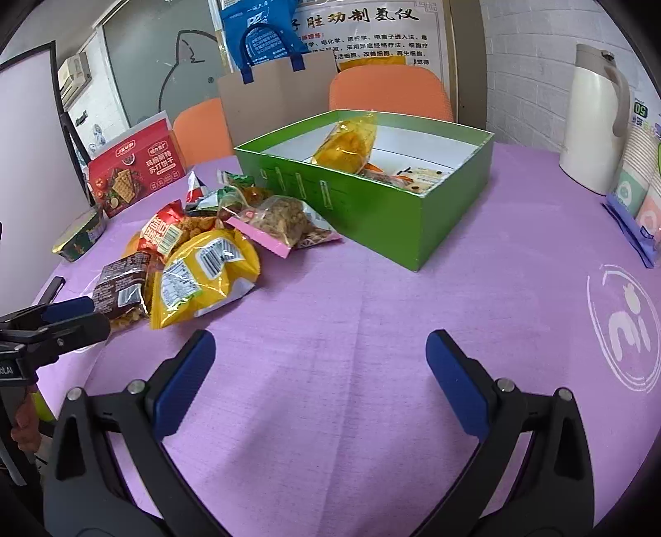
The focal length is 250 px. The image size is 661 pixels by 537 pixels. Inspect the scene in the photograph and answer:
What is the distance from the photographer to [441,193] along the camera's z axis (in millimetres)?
161

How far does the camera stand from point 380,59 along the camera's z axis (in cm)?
73.4

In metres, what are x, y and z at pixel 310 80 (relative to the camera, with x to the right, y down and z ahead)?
(-0.026, -0.571, 0.663)

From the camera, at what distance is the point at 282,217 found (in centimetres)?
20.0

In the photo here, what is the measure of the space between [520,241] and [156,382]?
28.5cm

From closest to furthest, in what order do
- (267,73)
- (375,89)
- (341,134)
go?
1. (341,134)
2. (375,89)
3. (267,73)

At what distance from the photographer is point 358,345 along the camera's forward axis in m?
0.155

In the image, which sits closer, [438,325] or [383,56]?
[438,325]

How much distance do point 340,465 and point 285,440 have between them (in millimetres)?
35

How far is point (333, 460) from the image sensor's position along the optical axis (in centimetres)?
10.4

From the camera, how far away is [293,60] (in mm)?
622

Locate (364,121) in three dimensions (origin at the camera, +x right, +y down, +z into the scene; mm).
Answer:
(49, -152, 247)

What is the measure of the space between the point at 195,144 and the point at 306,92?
1.626 feet

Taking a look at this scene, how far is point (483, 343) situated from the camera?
0.135 meters

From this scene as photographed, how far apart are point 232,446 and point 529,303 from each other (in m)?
0.228

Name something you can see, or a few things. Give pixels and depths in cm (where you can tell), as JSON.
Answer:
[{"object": "yellow packet", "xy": [347, 145], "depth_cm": 23.5}, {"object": "white thermos", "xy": [595, 120]}, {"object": "red cracker box", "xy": [136, 174], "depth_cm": 43.8}, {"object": "open green box", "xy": [384, 223], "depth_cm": 18.3}, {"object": "yellow bag", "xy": [203, 277], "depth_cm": 18.5}, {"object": "dark brown pack", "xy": [122, 285], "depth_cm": 19.9}]

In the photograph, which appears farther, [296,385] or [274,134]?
[274,134]

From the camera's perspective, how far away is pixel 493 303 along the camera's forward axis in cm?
15.3
